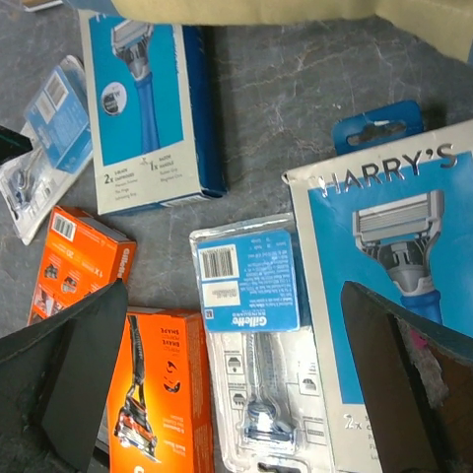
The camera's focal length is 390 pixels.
How far forward is the orange pack @ (x=158, y=401), measured from the fingertips along where the gripper points?
A: 8.2 cm
B: 4.4 cm
C: 2.3 cm
D: 15.2 cm
C
gripper pushed 60 cm where it points... still short of the blue box @ (x=57, y=117)?
A: No
B: Yes
A
Should the end effector go left or right so it's aligned with the blue box @ (x=57, y=117)?
A: right
B: left
B
Give the horizontal offset in the image from the fingertips to the orange pack @ (x=158, y=401).
A: right 6.5 cm
B: left 6.5 cm
B
